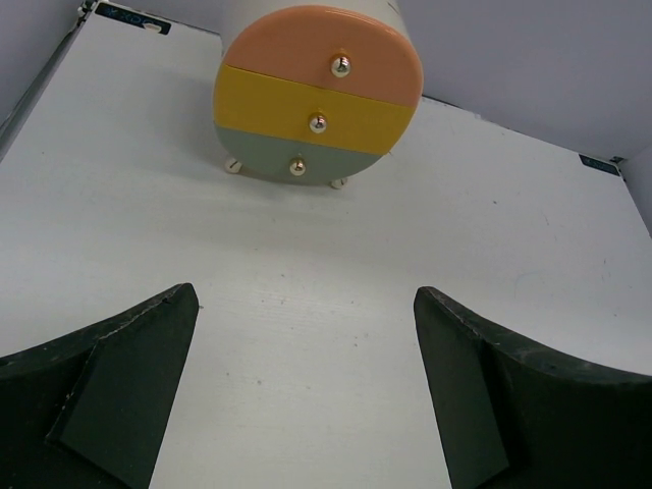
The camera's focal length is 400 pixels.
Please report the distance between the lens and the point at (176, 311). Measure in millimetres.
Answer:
133 mm.
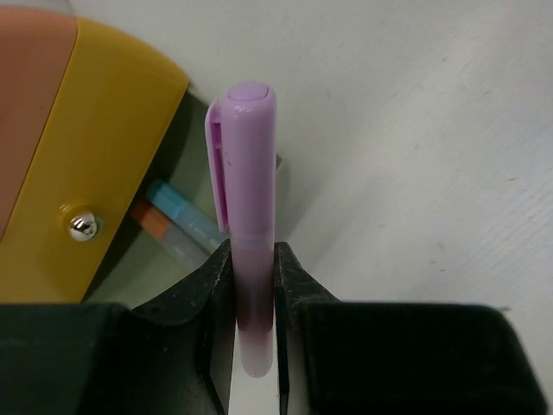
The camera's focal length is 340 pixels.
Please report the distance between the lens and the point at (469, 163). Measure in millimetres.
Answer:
245 mm.
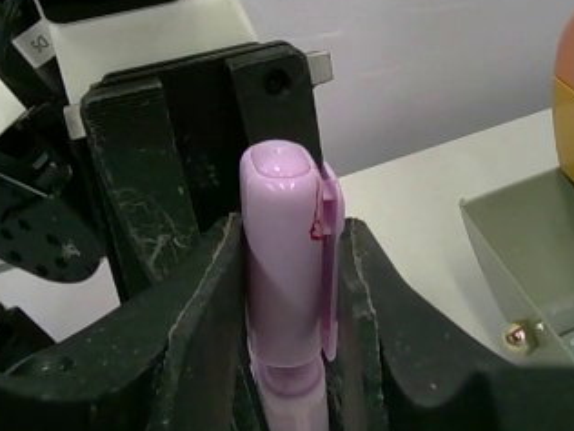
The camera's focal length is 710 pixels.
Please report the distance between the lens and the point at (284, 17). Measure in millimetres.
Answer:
717 mm.
